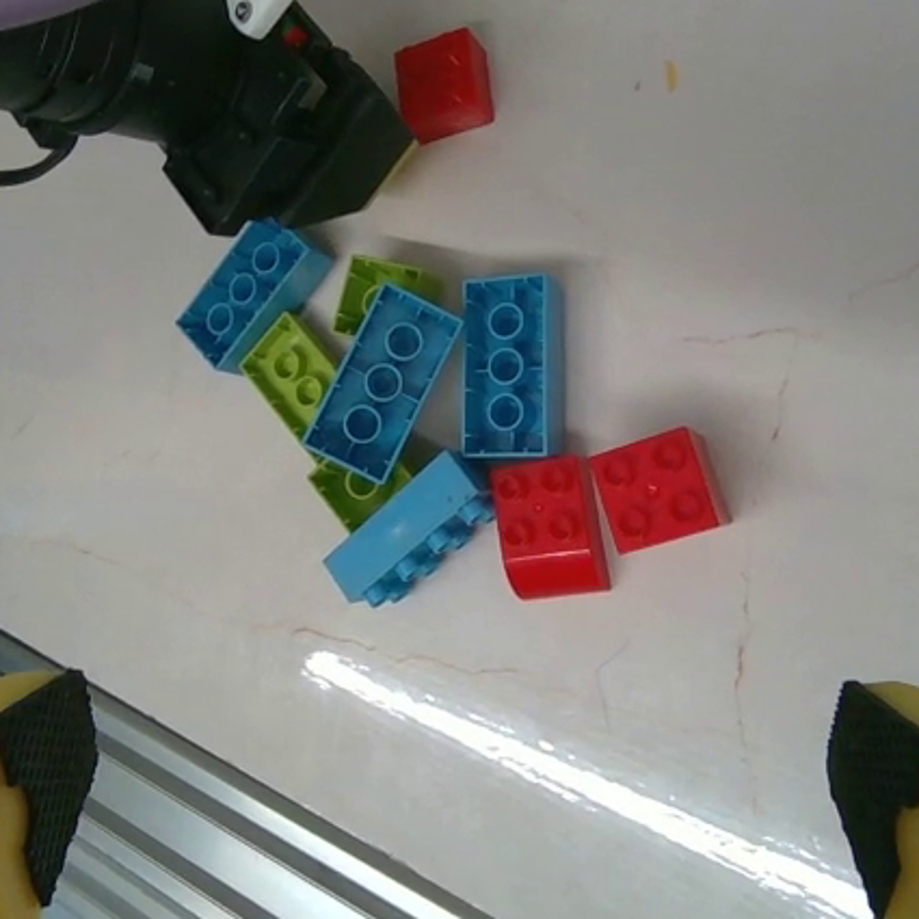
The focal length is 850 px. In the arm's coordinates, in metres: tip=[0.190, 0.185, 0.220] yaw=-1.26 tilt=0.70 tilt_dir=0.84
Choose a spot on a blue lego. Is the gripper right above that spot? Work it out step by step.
Blue lego: at (442, 509)
Going straight down, the gripper lands at: (698, 584)
Offset right in the picture ≈ -0.081 m
Offset up in the picture ≈ 0.025 m
Picture right, in the arm's axes = (cos(yaw), sin(yaw)) = (cos(-1.26), sin(-1.26)) = (0.306, -0.952)
Picture up, in the arm's axes = (-sin(yaw), cos(yaw)) = (0.952, 0.306)
Move = offset right * picture right + offset up * picture up = -0.081 * (0.306, -0.952) + 0.025 * (0.952, 0.306) = (-0.001, 0.085) m
Target = tip + move = (0.190, 0.185) + (-0.001, 0.085) = (0.189, 0.270) m
Length of the move = sqrt((-0.001)^2 + 0.085^2) = 0.085 m
Lined up (within 0.02 m)? 0.085 >= 0.02, so no
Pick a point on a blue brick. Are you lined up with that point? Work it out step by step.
Blue brick: at (273, 271)
Going straight down, the gripper lands at: (698, 584)
Offset right in the picture ≈ -0.159 m
Offset up in the picture ≈ 0.119 m
Picture right, in the arm's axes = (cos(yaw), sin(yaw)) = (cos(-1.26), sin(-1.26)) = (0.306, -0.952)
Picture up, in the arm's axes = (-sin(yaw), cos(yaw)) = (0.952, 0.306)
Move = offset right * picture right + offset up * picture up = -0.159 * (0.306, -0.952) + 0.119 * (0.952, 0.306) = (0.065, 0.188) m
Target = tip + move = (0.190, 0.185) + (0.065, 0.188) = (0.255, 0.373) m
Length of the move = sqrt(0.065^2 + 0.188^2) = 0.199 m
Lined up (within 0.02 m)? 0.199 >= 0.02, so no
